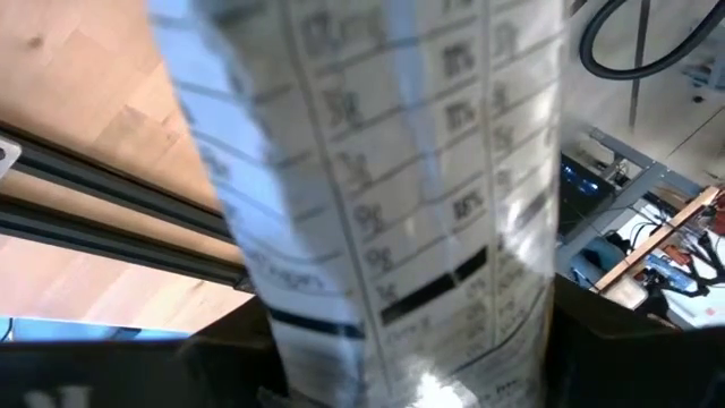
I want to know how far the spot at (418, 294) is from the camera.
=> ~0.05 m
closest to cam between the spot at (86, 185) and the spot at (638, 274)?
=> the spot at (86, 185)
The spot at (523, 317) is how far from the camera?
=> ~0.06 m
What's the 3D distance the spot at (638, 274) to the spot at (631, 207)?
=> ~0.56 m
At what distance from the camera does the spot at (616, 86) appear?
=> ~2.76 m
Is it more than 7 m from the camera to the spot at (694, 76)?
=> no
